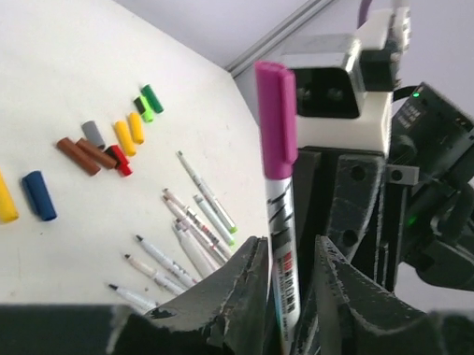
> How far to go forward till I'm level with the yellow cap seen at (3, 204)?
7.8 centimetres
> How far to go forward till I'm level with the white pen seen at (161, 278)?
8.3 centimetres
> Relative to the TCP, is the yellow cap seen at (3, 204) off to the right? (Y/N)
N
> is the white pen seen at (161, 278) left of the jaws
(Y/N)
Y
